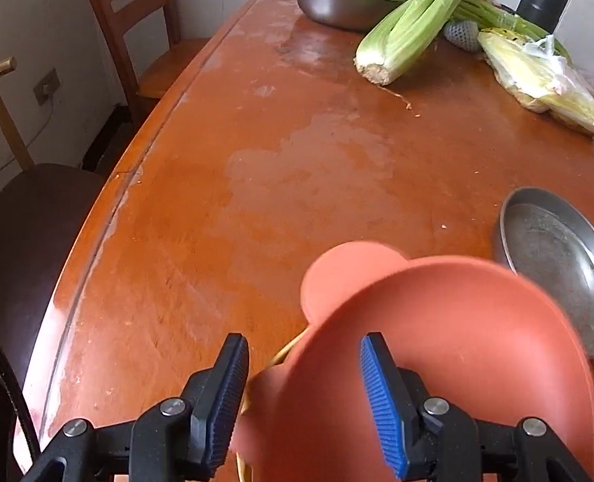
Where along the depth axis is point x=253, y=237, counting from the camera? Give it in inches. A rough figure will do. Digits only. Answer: 7
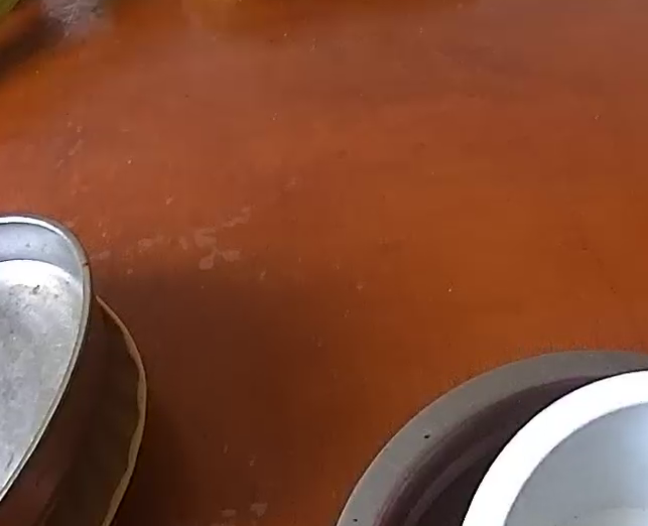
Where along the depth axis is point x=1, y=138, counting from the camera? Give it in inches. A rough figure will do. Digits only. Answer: 12
